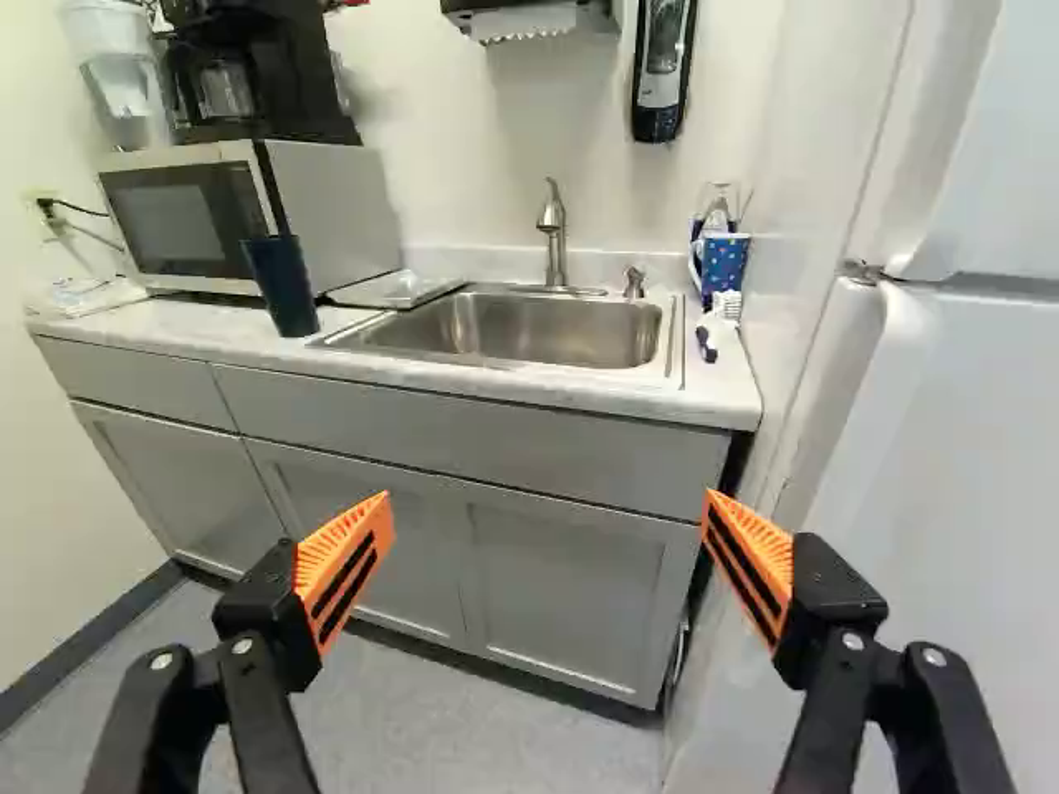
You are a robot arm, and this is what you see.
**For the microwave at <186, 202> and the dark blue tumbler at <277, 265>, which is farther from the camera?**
the microwave

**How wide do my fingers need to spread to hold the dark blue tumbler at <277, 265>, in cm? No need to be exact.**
around 7 centimetres

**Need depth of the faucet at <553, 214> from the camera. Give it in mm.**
around 860 millimetres

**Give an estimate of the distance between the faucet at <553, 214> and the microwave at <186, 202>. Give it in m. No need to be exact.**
around 0.75 metres

